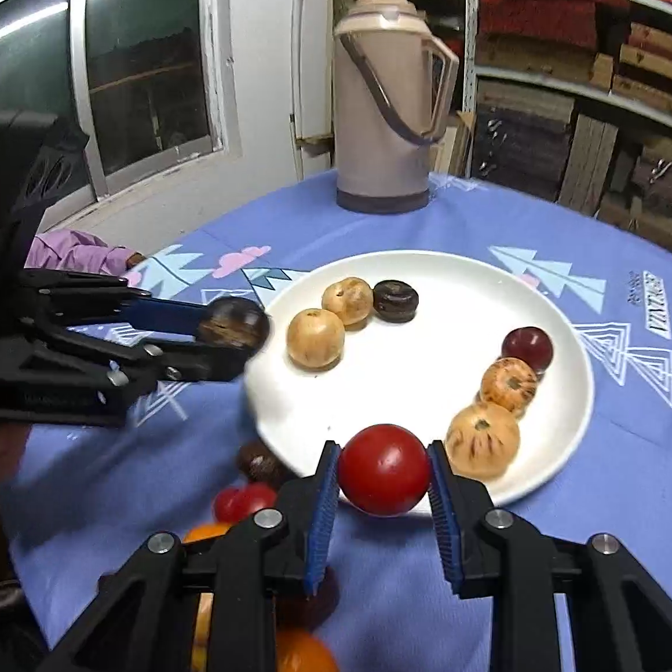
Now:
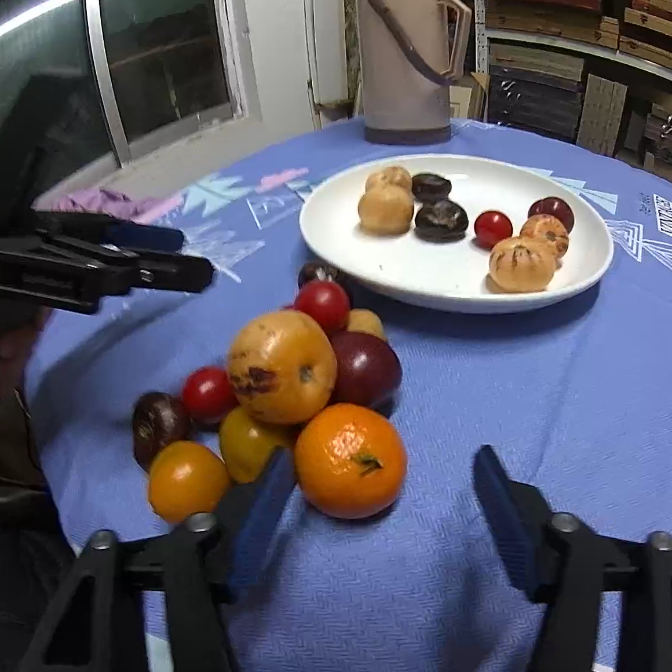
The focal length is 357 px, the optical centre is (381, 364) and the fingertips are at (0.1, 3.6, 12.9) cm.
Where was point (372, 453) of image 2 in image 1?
out of view
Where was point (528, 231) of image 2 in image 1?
[491, 388]
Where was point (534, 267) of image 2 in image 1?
[494, 456]
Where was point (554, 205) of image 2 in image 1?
[532, 339]
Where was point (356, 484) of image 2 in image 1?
out of view
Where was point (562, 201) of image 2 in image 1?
[542, 331]
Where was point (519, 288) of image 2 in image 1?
[475, 471]
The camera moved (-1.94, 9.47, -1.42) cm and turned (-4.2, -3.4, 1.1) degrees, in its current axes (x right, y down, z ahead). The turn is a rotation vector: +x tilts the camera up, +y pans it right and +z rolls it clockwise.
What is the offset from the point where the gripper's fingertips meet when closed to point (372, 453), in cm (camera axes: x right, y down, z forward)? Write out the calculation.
Match in image 1: out of view, so can't triangulate
Depth by eye ≈ 12.4 cm
Right of the camera = (x - centre x) × depth / focal length = (372 - 381) × 12.4 / 357 = -0.3 cm
Down from the camera = (y - centre y) × depth / focal length = (453 - 364) × 12.4 / 357 = 3.1 cm
Offset = (right, down, depth) - fingertips = (-0.3, 3.1, 12.4) - (0.1, 3.6, 12.9) = (-0.4, -0.5, -0.5) cm
Between the fingers? yes
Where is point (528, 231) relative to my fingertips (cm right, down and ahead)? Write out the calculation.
Match in image 1: (491, 388)
Lens distortion: too large to triangulate
Depth by eye ≈ 23.2 cm
Right of the camera ≈ 10.8 cm
Down from the camera ≈ -9.7 cm
Offset = (right, down, depth) - fingertips = (10.8, -9.7, 23.2) - (0.1, 3.6, 12.9) = (10.7, -13.3, 10.3) cm
Between the fingers? no
